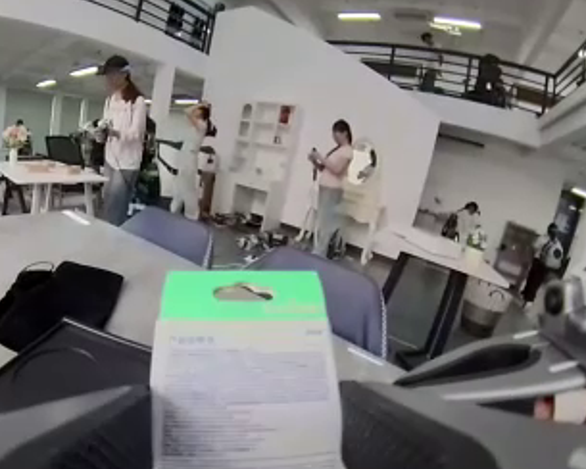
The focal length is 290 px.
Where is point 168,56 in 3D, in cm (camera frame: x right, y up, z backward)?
(-178.3, 272.9, -374.0)

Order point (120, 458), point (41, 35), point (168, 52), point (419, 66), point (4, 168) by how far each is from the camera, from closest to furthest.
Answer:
point (120, 458) → point (4, 168) → point (41, 35) → point (168, 52) → point (419, 66)

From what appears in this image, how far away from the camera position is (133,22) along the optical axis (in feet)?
10.135

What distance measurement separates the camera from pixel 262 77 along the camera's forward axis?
13.024 feet

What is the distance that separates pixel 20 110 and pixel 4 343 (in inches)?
231.01

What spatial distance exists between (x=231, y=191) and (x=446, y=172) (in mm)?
3823

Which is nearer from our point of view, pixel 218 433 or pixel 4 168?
pixel 218 433

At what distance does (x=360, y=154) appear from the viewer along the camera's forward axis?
3850mm

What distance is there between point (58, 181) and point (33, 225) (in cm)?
92.5

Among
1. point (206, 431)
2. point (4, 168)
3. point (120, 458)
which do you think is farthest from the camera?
point (4, 168)

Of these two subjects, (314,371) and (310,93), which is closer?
(314,371)

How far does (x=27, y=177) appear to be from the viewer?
4.102 ft

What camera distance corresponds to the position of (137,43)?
325.7cm

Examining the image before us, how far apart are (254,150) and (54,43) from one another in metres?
3.173

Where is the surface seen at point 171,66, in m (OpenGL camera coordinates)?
(-1.762, 2.621, -3.856)

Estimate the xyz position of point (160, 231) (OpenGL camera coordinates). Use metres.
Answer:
(-0.366, 0.010, -0.749)

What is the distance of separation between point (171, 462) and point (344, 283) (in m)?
0.572

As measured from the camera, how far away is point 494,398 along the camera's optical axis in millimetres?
117

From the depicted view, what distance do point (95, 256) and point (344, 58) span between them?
415.7 cm

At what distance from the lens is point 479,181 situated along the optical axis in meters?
4.936

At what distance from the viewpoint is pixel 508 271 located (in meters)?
4.702

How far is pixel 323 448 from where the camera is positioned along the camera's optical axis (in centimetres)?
8.4
